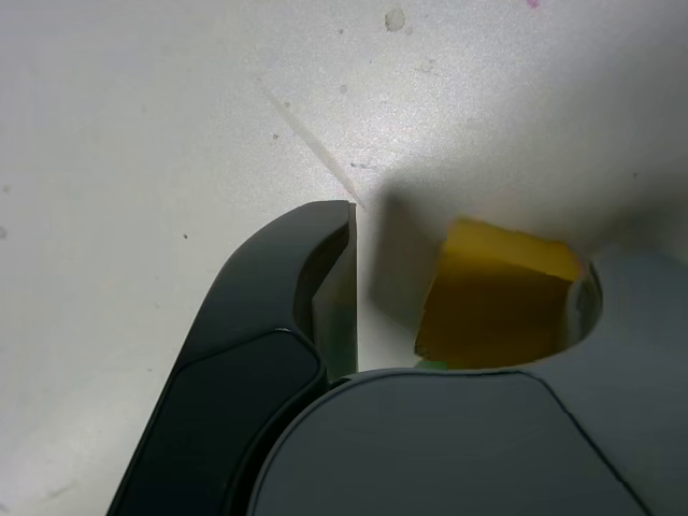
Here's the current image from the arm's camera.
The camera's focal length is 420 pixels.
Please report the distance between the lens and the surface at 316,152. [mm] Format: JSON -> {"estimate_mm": 170}
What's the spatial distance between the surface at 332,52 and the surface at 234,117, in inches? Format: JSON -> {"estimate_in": 2.0}
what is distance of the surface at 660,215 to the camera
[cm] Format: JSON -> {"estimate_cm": 13.5}
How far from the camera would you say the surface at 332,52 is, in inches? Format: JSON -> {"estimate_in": 6.1}
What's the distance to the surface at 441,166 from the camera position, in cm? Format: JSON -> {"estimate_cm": 15.4}
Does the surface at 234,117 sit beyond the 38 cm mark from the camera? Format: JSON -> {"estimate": false}
